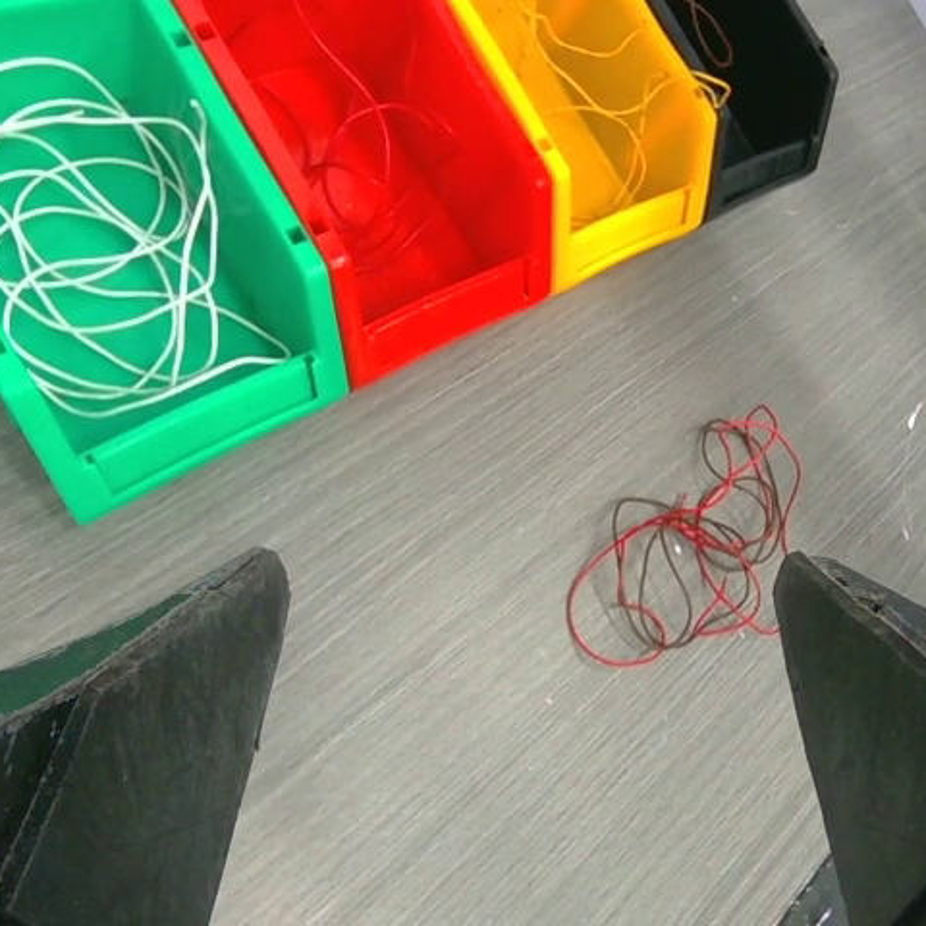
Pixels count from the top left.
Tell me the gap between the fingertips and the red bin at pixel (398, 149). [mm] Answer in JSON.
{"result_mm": 359}
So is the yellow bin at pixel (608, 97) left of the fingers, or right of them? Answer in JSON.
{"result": "right"}
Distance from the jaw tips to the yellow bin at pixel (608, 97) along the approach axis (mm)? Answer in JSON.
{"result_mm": 398}
